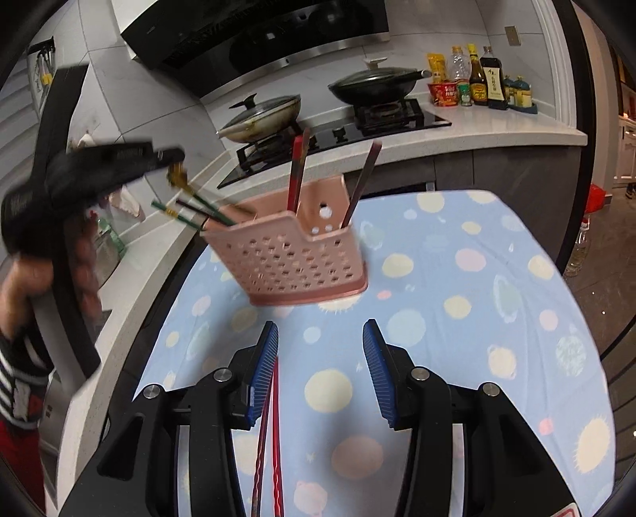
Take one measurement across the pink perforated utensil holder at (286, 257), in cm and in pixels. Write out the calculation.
Physical size ≈ 15.7 cm
Edges: (269, 193), (296, 304)
Size in pixels = √((296 - 269)² + (304 - 193)²) = 114 px
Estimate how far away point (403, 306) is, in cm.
28.8
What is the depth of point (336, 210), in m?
0.302
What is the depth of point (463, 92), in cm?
66.8
